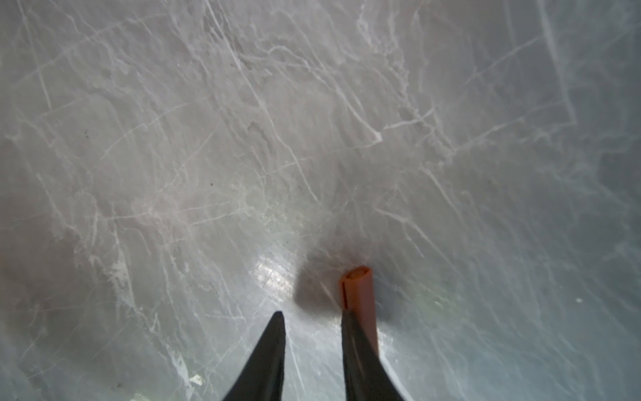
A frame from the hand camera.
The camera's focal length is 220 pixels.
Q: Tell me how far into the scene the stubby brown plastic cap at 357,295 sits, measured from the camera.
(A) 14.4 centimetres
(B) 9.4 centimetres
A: (B)
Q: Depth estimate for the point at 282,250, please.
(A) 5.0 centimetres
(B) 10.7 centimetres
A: (B)
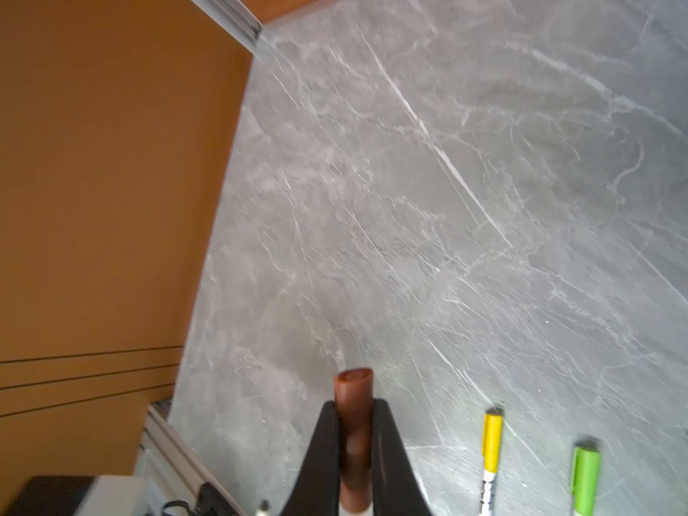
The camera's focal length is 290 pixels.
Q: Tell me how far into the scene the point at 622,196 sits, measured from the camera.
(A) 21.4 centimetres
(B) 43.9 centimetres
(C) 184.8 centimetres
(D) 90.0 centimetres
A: (A)
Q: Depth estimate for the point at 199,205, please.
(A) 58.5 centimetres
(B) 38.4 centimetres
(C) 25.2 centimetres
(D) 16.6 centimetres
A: (A)
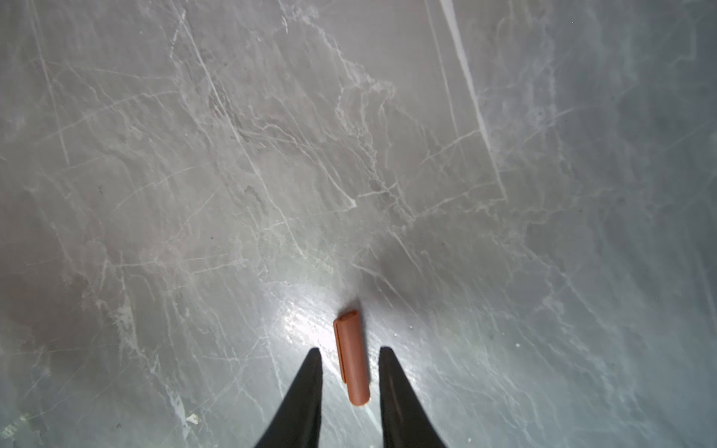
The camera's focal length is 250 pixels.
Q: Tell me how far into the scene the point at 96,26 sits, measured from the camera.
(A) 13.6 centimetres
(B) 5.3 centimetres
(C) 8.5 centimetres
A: (A)
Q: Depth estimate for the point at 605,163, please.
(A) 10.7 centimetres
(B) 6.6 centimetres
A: (A)
